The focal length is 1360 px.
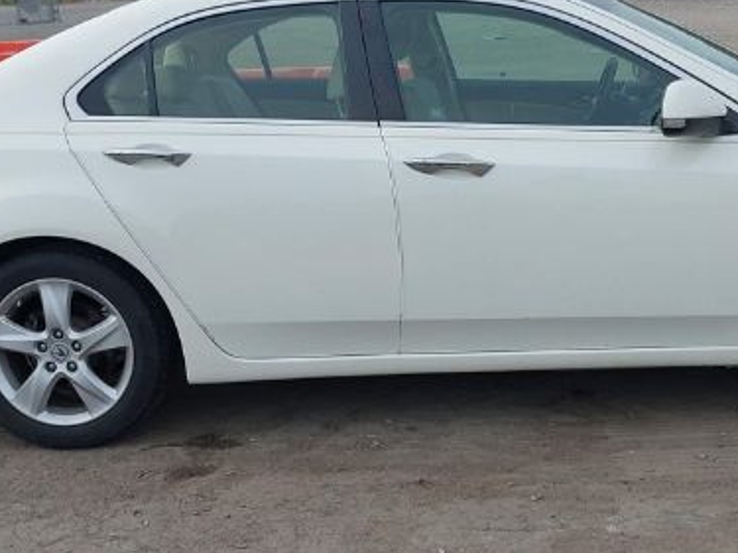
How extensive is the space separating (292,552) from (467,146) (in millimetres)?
1478

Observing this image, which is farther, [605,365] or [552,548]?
[605,365]

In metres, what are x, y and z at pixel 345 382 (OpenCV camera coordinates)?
(-0.09, 0.43, 5.57)

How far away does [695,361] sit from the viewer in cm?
467

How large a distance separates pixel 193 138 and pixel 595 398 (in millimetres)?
1792

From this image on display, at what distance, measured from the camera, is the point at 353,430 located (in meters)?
5.03

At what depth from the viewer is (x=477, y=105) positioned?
15.6 feet

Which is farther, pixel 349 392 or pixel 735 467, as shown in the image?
pixel 349 392

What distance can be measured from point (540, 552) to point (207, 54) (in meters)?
2.13

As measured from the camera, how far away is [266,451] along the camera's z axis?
487cm

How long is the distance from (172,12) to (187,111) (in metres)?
0.39

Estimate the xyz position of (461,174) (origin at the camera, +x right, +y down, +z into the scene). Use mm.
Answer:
(313, -345, 4566)

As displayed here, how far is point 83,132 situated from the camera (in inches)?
188

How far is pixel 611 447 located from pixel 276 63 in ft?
5.89

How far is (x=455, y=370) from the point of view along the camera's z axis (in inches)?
188

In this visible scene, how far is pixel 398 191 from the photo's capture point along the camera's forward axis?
4592mm

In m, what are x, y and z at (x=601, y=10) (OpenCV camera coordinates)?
(0.83, -0.95, 4.81)

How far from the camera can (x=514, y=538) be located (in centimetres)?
403

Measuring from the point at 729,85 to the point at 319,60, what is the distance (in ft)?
4.69

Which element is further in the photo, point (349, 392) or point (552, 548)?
point (349, 392)

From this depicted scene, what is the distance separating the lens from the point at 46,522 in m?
4.42
